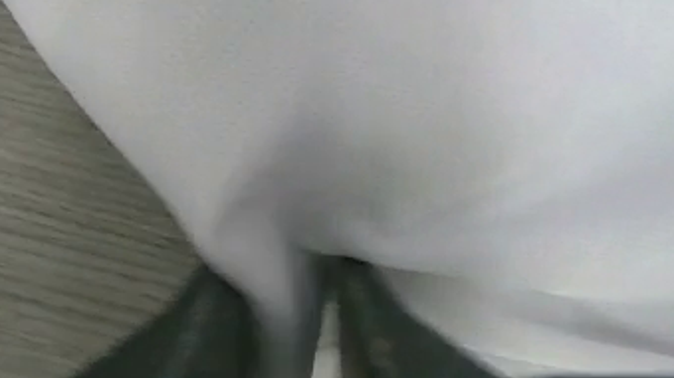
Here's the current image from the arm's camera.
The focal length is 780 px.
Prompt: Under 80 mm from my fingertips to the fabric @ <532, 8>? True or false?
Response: True.

